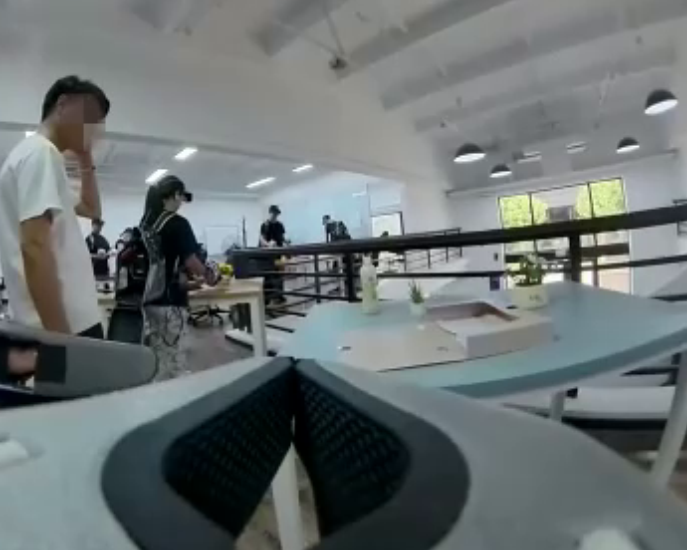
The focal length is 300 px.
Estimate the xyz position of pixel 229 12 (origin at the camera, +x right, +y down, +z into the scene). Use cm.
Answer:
(-118.5, -285.0, 239.9)

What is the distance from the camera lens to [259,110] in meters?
3.358

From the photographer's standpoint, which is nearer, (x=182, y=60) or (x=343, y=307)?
(x=343, y=307)

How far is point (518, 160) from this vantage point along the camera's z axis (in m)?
6.061

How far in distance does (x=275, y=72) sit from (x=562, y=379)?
4402 millimetres

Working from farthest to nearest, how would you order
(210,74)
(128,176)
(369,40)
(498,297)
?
(128,176) > (369,40) > (210,74) > (498,297)

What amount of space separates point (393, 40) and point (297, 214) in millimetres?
3695

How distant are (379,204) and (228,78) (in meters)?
3.689

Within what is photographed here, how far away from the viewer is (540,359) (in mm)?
631

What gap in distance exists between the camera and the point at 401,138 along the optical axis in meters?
5.855

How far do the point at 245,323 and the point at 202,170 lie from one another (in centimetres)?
384.0

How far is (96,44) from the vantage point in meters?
1.838

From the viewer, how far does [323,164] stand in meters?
4.304

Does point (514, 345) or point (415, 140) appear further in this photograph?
point (415, 140)

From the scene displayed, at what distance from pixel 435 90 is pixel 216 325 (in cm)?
525.9

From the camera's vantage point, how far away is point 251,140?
3.286 metres

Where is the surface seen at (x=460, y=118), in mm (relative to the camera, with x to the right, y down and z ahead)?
(2526, -3120, 5622)

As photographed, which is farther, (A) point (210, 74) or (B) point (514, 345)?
(A) point (210, 74)

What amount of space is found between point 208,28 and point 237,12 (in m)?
0.434

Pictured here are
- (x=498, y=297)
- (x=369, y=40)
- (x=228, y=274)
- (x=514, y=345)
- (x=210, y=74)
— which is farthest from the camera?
(x=369, y=40)

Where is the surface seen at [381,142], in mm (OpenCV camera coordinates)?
(763, -2459, 5358)

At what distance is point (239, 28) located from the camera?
2715 millimetres

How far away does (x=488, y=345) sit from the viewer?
27.48 inches
